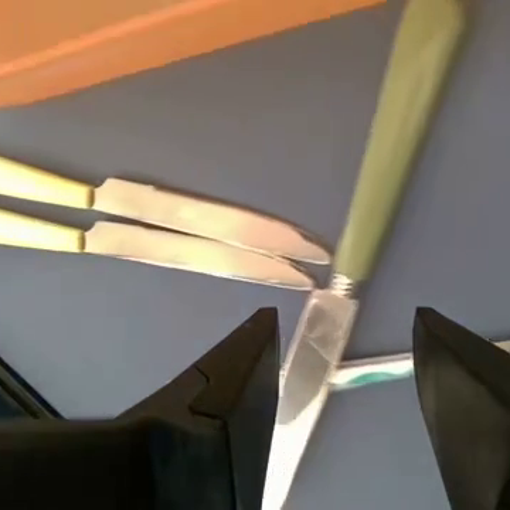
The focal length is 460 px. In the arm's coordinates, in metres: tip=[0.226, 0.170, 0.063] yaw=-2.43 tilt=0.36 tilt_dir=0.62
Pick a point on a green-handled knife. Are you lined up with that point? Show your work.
Green-handled knife: pixel (400, 135)
Where the gripper would land: (399, 243)
Error right in the image ≈ -0.002 m
Error up in the image ≈ 0.040 m
Image right, in the arm's axes = (cos(yaw), sin(yaw)) = (cos(-2.43), sin(-2.43)) = (-0.757, -0.653)
Image up, in the arm's axes = (-sin(yaw), cos(yaw)) = (0.653, -0.757)
Move = error right × image right + error up × image up = -0.002 × (-0.757, -0.653) + 0.040 × (0.653, -0.757) = (0.028, -0.029) m
Goal = tip + move = (0.226, 0.170) + (0.028, -0.029) = (0.254, 0.141) m
Length of the move = √(0.028² + (-0.029)²) = 0.040 m
Lined up (within 0.02 m)? 0.040 ≥ 0.02, so no
